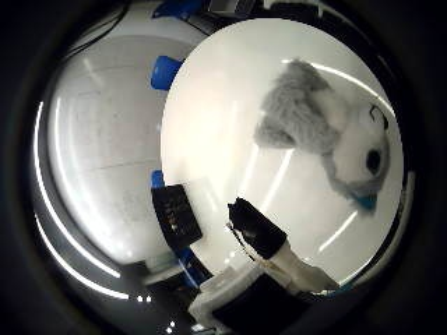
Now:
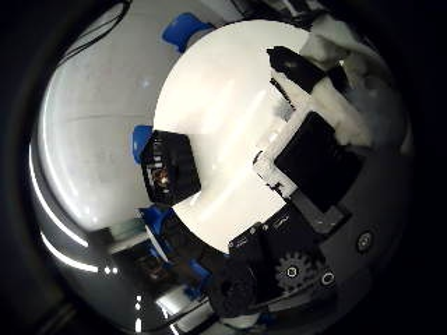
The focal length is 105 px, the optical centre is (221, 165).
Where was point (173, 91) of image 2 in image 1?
[166, 142]
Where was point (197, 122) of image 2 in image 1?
[184, 173]
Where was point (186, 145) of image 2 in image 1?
[183, 196]
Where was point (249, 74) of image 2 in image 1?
[205, 116]
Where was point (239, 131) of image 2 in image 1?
[212, 183]
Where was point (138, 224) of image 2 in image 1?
[172, 257]
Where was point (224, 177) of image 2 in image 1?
[214, 228]
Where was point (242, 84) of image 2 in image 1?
[202, 130]
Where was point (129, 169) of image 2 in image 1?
hidden
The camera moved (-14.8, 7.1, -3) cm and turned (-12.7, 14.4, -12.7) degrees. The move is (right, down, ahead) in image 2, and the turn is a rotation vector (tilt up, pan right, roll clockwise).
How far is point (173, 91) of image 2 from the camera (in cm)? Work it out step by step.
Match in image 1: (166, 142)
Lens distortion: too large to triangulate
Depth by eye: about 46.5 cm
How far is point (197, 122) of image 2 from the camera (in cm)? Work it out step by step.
Match in image 1: (184, 173)
Lens distortion: small
With the camera's turn undone = (184, 173) rotated by (12.7, -14.4, 12.7) degrees = (152, 136)
Disparity in x = 152 - 197 = -45 px
Pixels from centre = 152 - 221 = -69 px
Depth = (focal length * move right - pixels from centre * move ahead) / disparity = (105 * (-14.8) - (-69) * (-3)) / (-45) = (-1554 - 207) / (-45) = -1761 / (-45) = 39.1 cm
